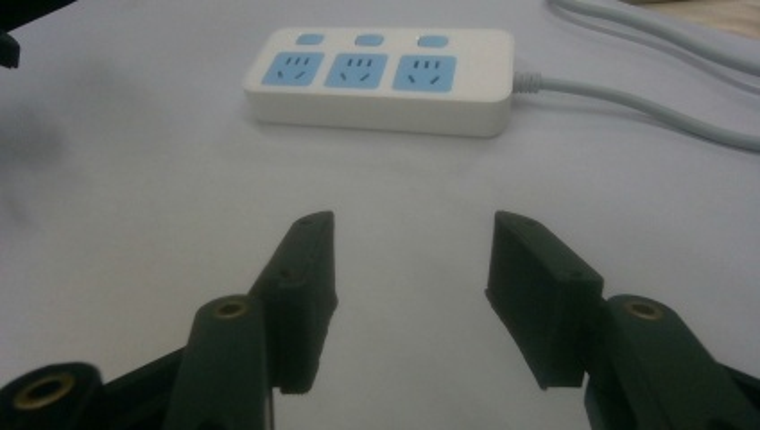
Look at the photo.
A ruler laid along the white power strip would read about 16.4 cm.
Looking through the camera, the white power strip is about 23.1 cm away.
